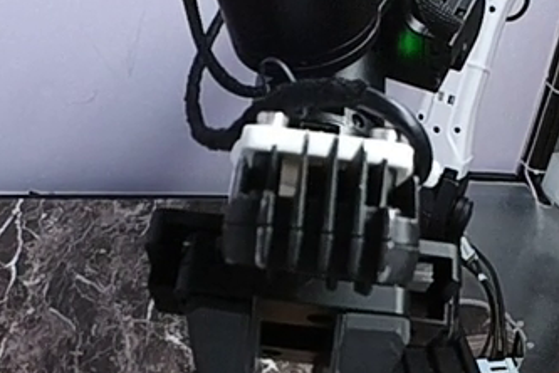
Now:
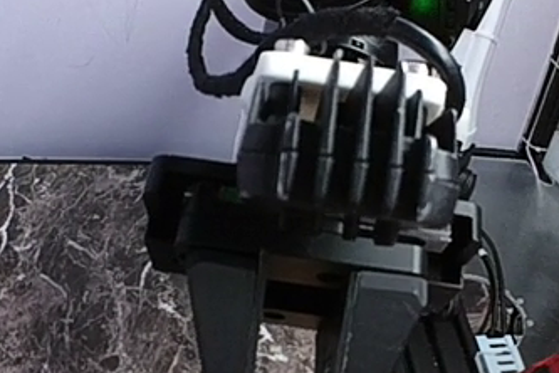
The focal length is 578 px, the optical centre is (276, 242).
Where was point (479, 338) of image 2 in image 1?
[480, 361]
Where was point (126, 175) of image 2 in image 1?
[131, 209]
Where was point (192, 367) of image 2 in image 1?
out of view
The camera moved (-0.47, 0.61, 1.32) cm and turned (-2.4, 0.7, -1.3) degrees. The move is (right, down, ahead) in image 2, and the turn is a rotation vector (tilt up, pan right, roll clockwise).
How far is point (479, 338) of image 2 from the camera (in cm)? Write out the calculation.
Match in image 1: (480, 361)
Lens distortion: too large to triangulate
Depth by eye ≈ 51.7 cm
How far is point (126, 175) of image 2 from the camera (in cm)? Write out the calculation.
Match in image 1: (131, 209)
Lens distortion: small
Corrected for the turn = (131, 209) rotated by (2.4, -0.7, 1.3) degrees = (124, 181)
Shift in y = 181 - 175 = 6 px, too small to triangulate
Depth by eye ≈ 65.6 cm
